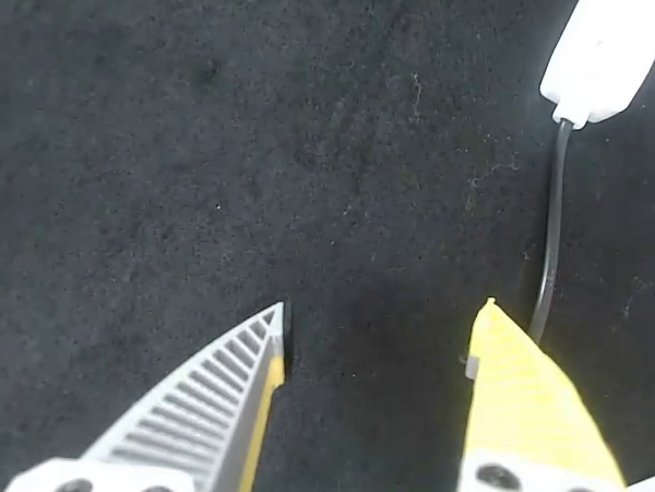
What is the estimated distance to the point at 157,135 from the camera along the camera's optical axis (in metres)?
0.171

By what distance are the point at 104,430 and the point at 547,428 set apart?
13.7cm

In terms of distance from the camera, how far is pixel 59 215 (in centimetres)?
16.4

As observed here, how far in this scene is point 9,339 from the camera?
15.9 cm

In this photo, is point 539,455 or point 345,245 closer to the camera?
point 539,455

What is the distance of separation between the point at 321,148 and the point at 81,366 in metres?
0.109

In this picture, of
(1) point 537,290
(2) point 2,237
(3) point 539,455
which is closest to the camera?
(3) point 539,455

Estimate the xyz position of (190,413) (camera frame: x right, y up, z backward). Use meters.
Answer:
(-0.025, -0.030, -0.089)

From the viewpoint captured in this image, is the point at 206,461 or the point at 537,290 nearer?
the point at 206,461

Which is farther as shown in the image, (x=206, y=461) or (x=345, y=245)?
(x=345, y=245)

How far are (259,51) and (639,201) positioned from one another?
15.2 centimetres

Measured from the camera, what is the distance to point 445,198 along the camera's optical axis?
0.181 metres

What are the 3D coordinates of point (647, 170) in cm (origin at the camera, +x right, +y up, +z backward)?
(12.2, 2.9, -19.2)

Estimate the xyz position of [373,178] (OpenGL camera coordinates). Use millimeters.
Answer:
(17, 24, -178)

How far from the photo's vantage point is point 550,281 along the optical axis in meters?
0.181

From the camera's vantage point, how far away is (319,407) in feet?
0.556

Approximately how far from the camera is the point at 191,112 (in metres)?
0.173

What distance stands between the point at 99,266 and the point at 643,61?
7.88 inches

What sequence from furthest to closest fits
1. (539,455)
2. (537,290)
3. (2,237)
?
(537,290)
(2,237)
(539,455)

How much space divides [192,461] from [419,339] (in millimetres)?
111

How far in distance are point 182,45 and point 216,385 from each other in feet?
0.424

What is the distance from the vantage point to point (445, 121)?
184 millimetres

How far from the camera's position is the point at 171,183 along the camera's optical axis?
0.557ft
